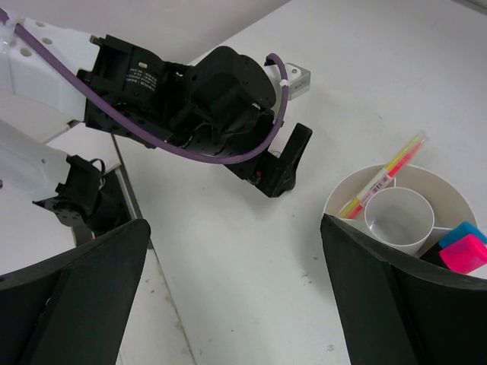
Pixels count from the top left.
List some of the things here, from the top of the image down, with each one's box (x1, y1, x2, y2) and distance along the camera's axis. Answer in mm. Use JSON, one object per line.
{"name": "yellow and pink highlighter", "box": [339, 131, 428, 219], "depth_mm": 330}
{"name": "white round desk organizer", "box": [323, 165, 477, 257], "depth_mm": 323}
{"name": "pink capped marker", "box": [439, 234, 487, 275], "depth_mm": 260}

